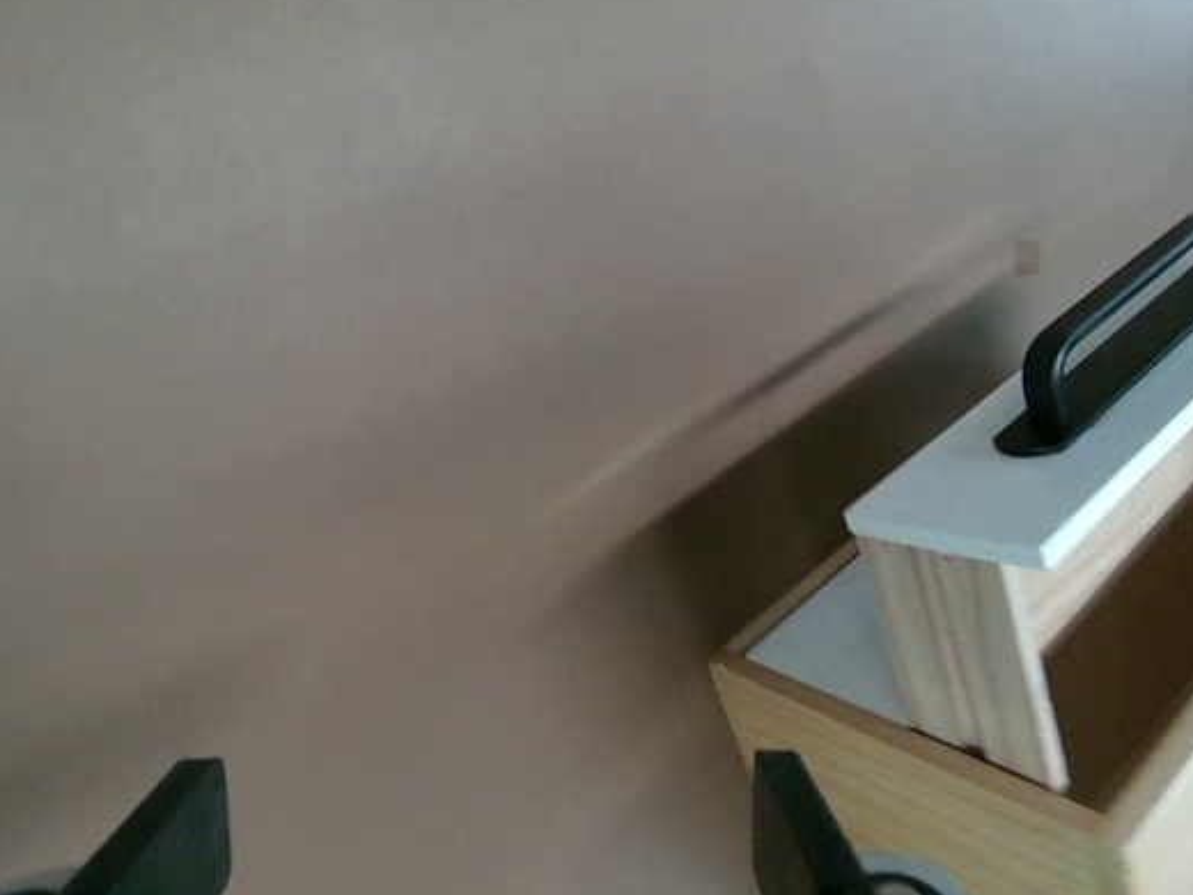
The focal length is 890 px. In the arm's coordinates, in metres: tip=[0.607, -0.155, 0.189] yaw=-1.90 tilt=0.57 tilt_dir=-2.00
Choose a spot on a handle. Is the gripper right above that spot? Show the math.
Handle: pixel (1065, 395)
Where the gripper would land: (240, 544)
Gap right in the picture: about 0.274 m
Gap up in the picture: about 0.048 m
Picture right, in the arm's axes = (cos(yaw), sin(yaw)) = (cos(-1.90), sin(-1.90)) = (-0.323, -0.946)
Picture up, in the arm's axes = (-sin(yaw), cos(yaw)) = (0.946, -0.323)
Move = gap right * picture right + gap up * picture up = 0.274 * (-0.323, -0.946) + 0.048 * (0.946, -0.323) = (-0.043, -0.275) m
Target = tip + move = (0.607, -0.155) + (-0.043, -0.275) = (0.564, -0.430) m
Distance to move = sqrt((-0.043)^2 + (-0.275)^2) = 0.278 m
Lined up (within 0.02 m)? 0.278 >= 0.02, so no
